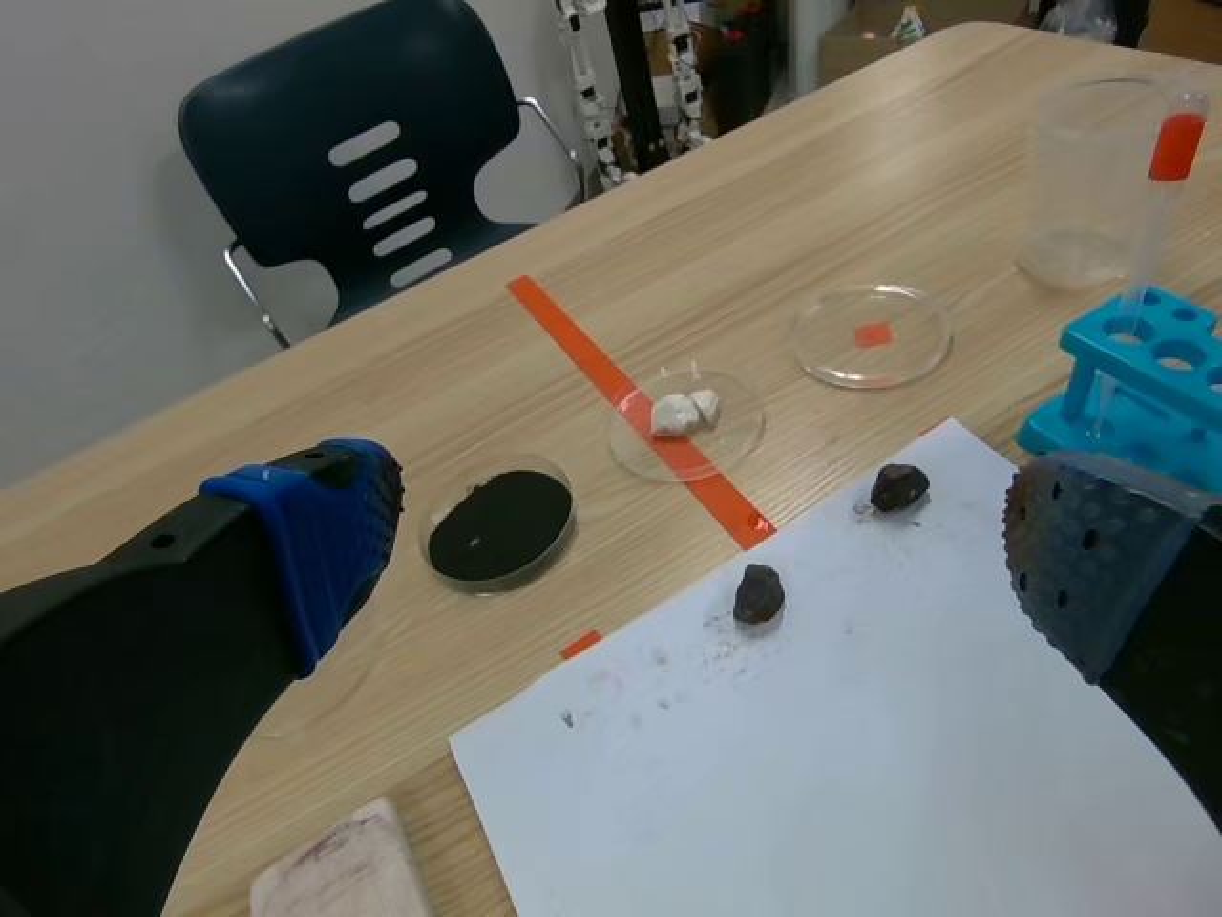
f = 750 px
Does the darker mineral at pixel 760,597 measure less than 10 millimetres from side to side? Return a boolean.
False

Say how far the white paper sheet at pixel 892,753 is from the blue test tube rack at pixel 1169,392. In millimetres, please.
Best guess: 177 millimetres.

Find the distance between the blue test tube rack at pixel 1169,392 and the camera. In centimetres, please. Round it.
The camera is 29 centimetres from the blue test tube rack at pixel 1169,392.

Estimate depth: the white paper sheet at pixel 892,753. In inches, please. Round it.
Its depth is about 11 inches.

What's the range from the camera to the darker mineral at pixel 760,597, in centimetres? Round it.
About 33 centimetres from the camera.

